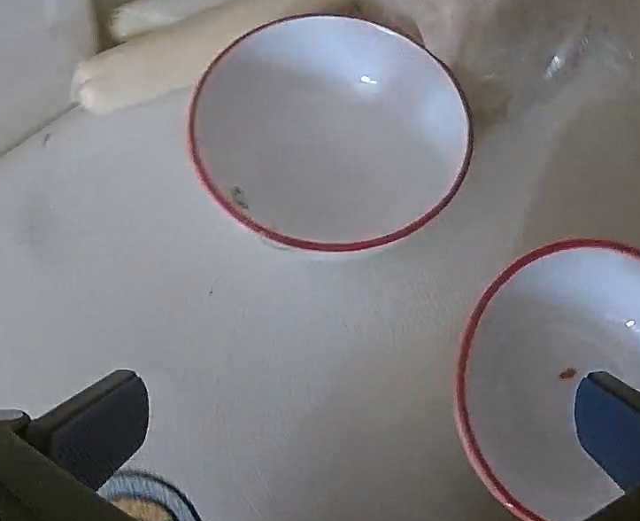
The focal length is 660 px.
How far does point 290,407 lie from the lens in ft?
0.673

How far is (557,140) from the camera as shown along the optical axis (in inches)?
9.67

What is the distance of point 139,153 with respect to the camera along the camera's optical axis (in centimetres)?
23.2

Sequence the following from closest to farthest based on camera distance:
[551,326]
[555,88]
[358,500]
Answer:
[358,500], [551,326], [555,88]

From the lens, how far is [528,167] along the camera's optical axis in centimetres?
24.1

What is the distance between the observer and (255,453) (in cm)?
19.9

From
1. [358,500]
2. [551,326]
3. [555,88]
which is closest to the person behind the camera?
[358,500]

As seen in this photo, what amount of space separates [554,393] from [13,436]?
175 millimetres

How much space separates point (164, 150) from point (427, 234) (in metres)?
0.100

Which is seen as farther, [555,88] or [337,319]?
[555,88]

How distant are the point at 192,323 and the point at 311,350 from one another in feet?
0.131

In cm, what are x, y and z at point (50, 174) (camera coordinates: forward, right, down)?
(22.7, -10.1, -3.1)

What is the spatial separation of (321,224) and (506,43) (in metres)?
0.089

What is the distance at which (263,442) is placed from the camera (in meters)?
0.201

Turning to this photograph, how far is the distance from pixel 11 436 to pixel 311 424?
0.126 meters

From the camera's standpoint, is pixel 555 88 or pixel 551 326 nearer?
pixel 551 326

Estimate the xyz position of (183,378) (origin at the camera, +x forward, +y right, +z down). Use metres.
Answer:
(0.206, -0.044, 0.038)

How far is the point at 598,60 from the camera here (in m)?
0.250

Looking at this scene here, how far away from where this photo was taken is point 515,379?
211 millimetres

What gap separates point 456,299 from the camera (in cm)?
22.1

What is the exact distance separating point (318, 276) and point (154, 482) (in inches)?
3.43

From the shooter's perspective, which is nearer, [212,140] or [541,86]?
[212,140]

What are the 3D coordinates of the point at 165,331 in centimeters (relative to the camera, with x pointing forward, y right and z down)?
(21.1, -5.1, 2.4)
